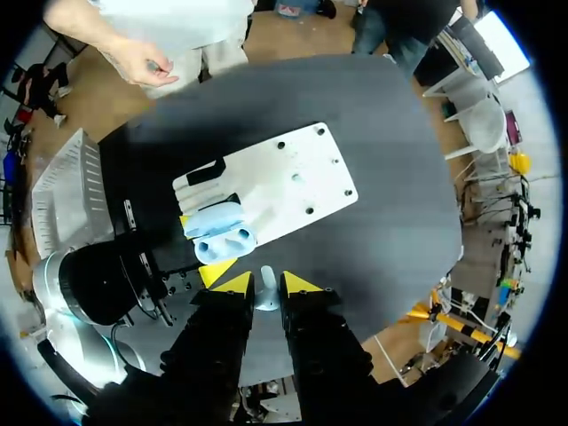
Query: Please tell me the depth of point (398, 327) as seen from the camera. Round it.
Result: about 107 centimetres
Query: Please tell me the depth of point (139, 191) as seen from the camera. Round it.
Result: about 29 centimetres
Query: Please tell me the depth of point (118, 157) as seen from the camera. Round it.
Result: about 29 centimetres
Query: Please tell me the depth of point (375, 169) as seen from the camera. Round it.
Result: about 34 centimetres
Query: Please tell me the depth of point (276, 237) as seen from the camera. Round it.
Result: about 31 centimetres
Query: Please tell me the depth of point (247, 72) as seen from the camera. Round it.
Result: about 32 centimetres
